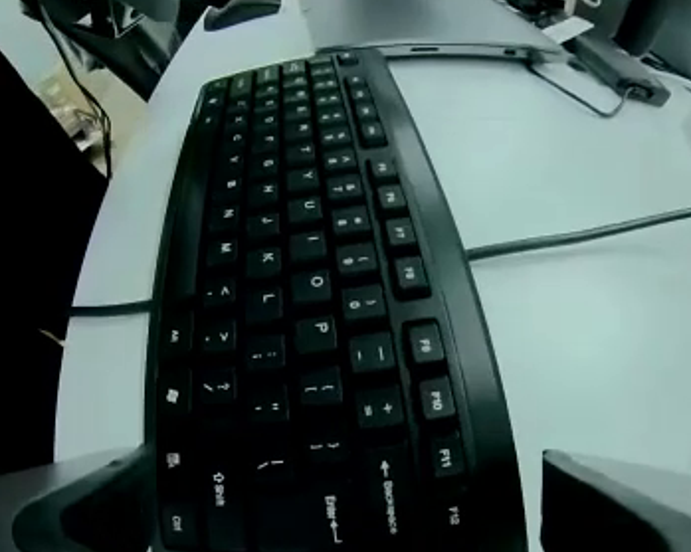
Measured from the camera, the point at (x=189, y=157) sits behind the keyboard at (x=333, y=452) by 0.051 meters.
The distance between the camera and the point at (x=240, y=539) comes out to 0.083 meters.
The point at (x=381, y=357) appears at a camera distance of 0.107 meters.
Between the point at (x=137, y=343) and the point at (x=577, y=214), the one that comes first in depth is the point at (x=137, y=343).
In this photo, of the point at (x=147, y=153) and the point at (x=430, y=432), the one closer to the camera is the point at (x=430, y=432).
Taking depth into account, the point at (x=189, y=157) and the keyboard at (x=333, y=452) are 0.160 meters apart.
